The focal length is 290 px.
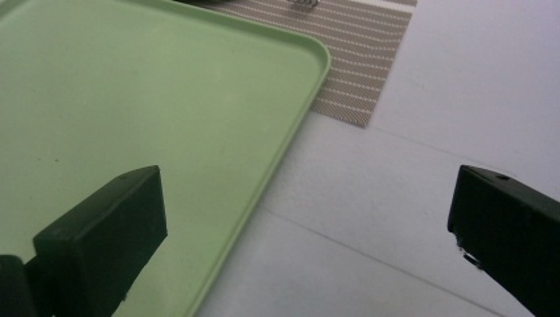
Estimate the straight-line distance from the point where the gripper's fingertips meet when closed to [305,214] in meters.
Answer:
0.08

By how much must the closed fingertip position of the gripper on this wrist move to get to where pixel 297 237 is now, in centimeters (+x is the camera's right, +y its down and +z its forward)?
(0.3, 4.1, 6.7)

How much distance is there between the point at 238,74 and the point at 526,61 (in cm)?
24.2

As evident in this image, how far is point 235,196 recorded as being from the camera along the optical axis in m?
0.19

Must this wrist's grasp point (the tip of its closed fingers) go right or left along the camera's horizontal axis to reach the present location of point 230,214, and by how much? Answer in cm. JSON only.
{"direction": "left", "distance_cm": 4.1}

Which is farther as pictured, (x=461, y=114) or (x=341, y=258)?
(x=461, y=114)

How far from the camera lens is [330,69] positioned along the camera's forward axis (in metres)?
0.25

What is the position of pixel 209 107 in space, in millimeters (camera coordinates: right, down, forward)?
(-57, -42, 235)

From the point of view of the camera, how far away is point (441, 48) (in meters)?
0.25

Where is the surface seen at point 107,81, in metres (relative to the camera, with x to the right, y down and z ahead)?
(-0.156, -0.071, 0.260)

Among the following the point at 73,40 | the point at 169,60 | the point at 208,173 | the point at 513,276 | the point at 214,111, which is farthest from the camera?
the point at 73,40

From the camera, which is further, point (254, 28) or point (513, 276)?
point (254, 28)

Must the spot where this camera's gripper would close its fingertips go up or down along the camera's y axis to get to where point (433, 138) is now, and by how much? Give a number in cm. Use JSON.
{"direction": "up", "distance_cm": 2.4}

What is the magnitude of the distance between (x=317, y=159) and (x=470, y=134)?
0.11m

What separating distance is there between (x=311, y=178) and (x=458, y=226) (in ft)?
0.38

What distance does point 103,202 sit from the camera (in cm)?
6.7

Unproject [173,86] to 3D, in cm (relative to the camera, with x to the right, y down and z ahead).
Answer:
(-9.2, -6.4, 25.0)

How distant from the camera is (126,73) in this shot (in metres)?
0.26

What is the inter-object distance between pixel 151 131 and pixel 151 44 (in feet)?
0.35

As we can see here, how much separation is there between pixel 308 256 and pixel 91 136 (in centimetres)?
19.4

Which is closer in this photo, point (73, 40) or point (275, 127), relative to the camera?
point (275, 127)

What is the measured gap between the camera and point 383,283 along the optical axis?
0.534 feet

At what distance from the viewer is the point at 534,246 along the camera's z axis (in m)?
0.07

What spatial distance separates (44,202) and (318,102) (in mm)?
216

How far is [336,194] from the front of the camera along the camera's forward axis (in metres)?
0.19

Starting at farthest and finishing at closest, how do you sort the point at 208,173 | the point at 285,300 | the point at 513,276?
the point at 208,173 → the point at 285,300 → the point at 513,276

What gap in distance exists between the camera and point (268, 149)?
21.0cm
